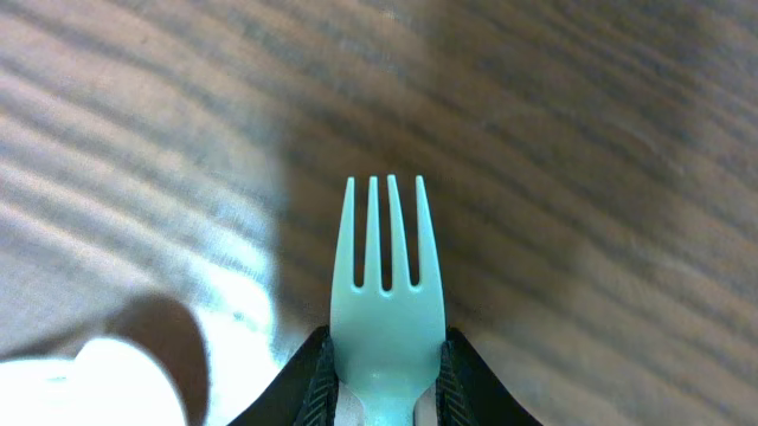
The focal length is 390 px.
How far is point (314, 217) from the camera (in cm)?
9.3
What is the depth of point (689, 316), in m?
0.10
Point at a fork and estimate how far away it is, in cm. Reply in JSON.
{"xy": [385, 323], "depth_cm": 8.6}
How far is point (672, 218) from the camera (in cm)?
9.3
